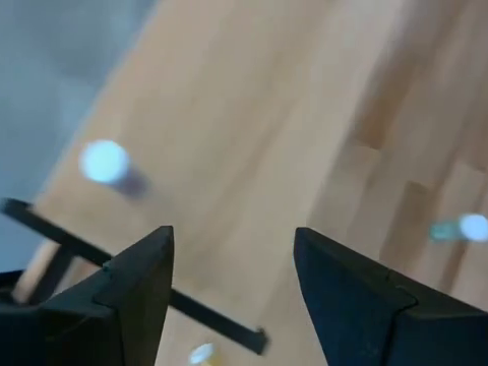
1. To grab the small bottle located at x=471, y=228, do I steer left or right?
Right
2. Give the along-axis distance from the fingertip plane to the small bottle located at x=471, y=228. (Unit: centimetres)
19 cm
